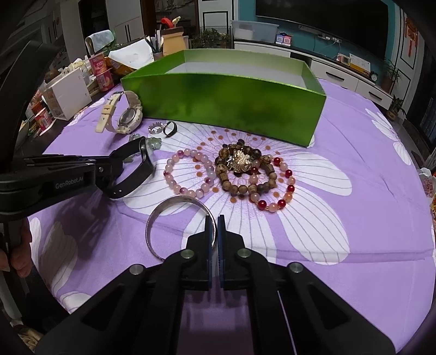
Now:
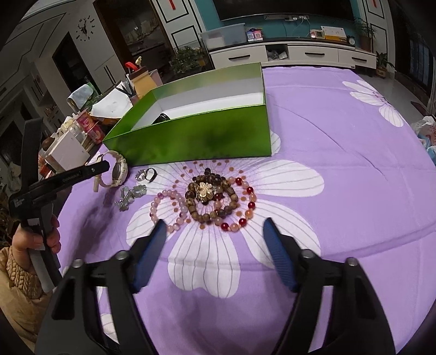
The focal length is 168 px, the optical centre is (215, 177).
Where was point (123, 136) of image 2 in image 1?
[150, 78]
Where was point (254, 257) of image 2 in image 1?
[292, 245]
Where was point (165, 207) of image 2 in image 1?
[185, 169]
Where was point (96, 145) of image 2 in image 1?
[101, 92]
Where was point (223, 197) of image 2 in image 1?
[259, 173]
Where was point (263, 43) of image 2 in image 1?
[290, 49]
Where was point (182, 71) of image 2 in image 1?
hidden
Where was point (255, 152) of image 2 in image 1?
[292, 139]
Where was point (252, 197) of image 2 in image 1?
[292, 180]
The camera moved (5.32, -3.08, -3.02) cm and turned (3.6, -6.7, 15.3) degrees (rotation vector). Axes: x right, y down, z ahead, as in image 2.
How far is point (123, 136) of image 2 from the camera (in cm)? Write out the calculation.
Same point in image 1: (150, 78)
Lens distortion: too large to triangulate
Depth by eye ≈ 22.6 cm
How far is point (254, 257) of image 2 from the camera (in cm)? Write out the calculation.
Same point in image 1: (292, 245)
Lens distortion: too large to triangulate
Depth by eye ≈ 13.7 cm
